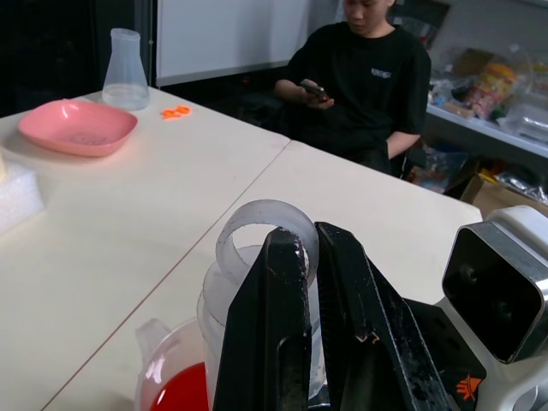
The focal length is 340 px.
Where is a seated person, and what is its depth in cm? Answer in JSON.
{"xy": [365, 77], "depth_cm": 111.5}
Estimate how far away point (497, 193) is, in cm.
141.9
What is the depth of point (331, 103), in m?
1.073
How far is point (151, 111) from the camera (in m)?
0.662
